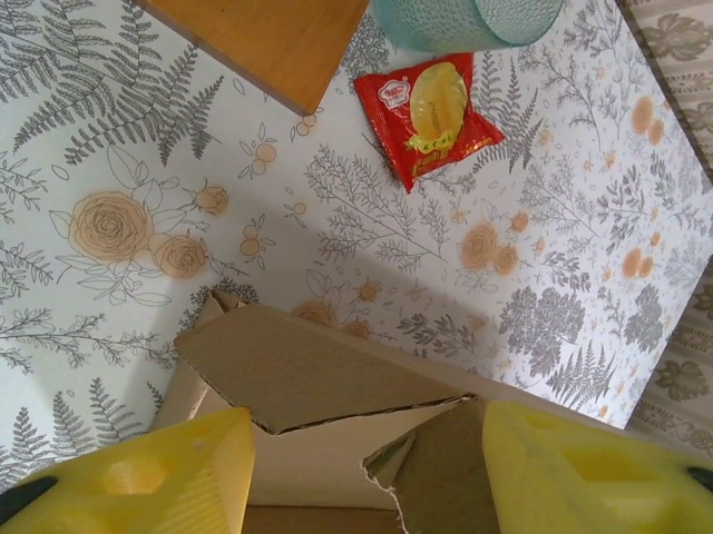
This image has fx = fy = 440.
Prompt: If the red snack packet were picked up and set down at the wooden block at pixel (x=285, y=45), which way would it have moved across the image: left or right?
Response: Left.

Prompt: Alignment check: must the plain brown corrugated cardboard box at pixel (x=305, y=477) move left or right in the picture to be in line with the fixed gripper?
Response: Right.

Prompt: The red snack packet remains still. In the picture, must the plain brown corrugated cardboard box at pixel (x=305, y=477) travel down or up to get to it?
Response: Up.

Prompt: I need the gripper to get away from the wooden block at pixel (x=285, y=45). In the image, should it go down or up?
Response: Down.

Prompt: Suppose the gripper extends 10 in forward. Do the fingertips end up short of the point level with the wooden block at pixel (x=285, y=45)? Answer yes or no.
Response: No.

